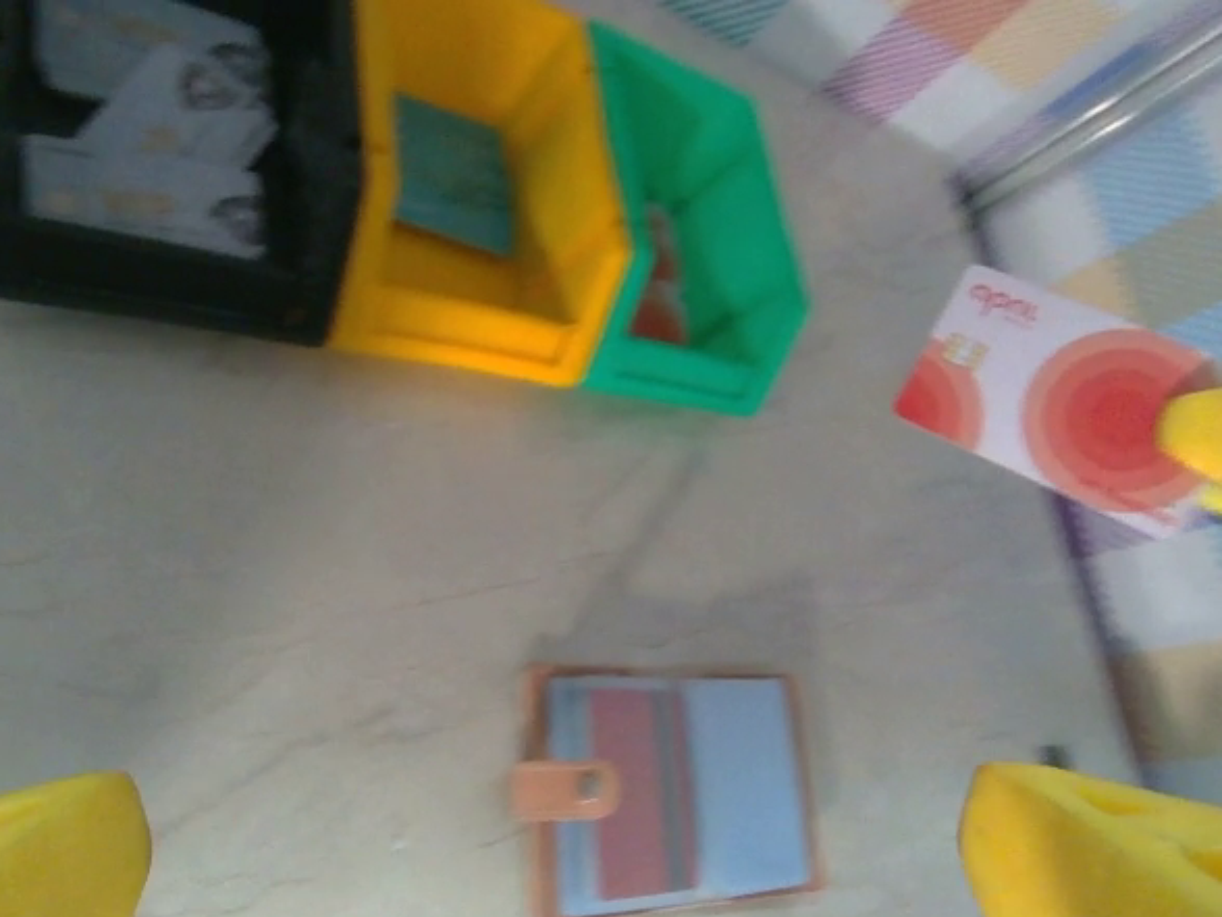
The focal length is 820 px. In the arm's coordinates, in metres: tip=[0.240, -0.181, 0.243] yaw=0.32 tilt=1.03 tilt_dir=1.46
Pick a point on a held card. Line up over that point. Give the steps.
Held card: at (1067, 406)
Spot straight below the gripper: (147, 859)
Offset right in the image: about 0.188 m
Offset up in the image: about 0.120 m
Image right, in the arm's axes = (cos(yaw), sin(yaw)) = (cos(0.32), sin(0.32)) = (0.949, 0.315)
Image up, in the arm's axes = (-sin(yaw), cos(yaw)) = (-0.315, 0.949)
Move = offset right * image right + offset up * image up = 0.188 * (0.949, 0.315) + 0.120 * (-0.315, 0.949) = (0.141, 0.173) m
Goal = tip + move = (0.240, -0.181) + (0.141, 0.173) = (0.381, -0.008) m
Length of the move = sqrt(0.141^2 + 0.173^2) = 0.223 m
Lined up before the move (within 0.02 m)? 0.223 >= 0.02, so no
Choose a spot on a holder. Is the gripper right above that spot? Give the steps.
Holder: at (672, 791)
Spot straight below the gripper: (147, 859)
Offset right in the image: about 0.209 m
Offset up in the image: about 0.031 m
Image right, in the arm's axes = (cos(yaw), sin(yaw)) = (cos(0.32), sin(0.32)) = (0.949, 0.315)
Image up, in the arm's axes = (-sin(yaw), cos(yaw)) = (-0.315, 0.949)
Move = offset right * image right + offset up * image up = 0.209 * (0.949, 0.315) + 0.031 * (-0.315, 0.949) = (0.189, 0.095) m
Goal = tip + move = (0.240, -0.181) + (0.189, 0.095) = (0.429, -0.086) m
Length of the move = sqrt(0.189^2 + 0.095^2) = 0.212 m
Lined up (within 0.02 m)? 0.212 >= 0.02, so no
